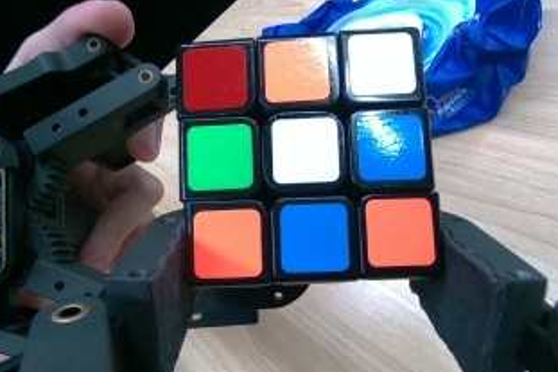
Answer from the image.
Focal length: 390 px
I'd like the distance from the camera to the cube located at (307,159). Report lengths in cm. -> Approximately 8.4 centimetres
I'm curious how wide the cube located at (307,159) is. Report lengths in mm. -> Approximately 53 millimetres
